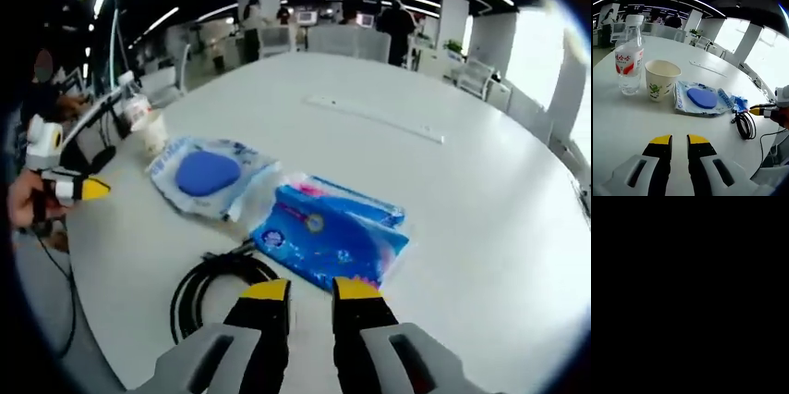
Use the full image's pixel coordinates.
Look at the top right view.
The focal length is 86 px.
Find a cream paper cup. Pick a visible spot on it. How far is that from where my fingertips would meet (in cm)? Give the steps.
Where the fingertips would meet: pixel (678, 130), depth ≈ 12.4 cm
Cream paper cup: pixel (661, 79), depth ≈ 15.0 cm
Forward = object depth − fingertip depth = 15.0 − 12.4 = 2.6 cm
Right of the fingertips ≈ -3.0 cm
Down from the fingertips ≈ -8.1 cm
Straight-line distance = √(forward² + right² + down²) = √(2.6² + (-3.0)² + (-8.1)²) = 9.0 cm
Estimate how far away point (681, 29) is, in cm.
81.2
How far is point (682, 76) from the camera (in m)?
0.32
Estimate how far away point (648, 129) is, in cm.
15.0
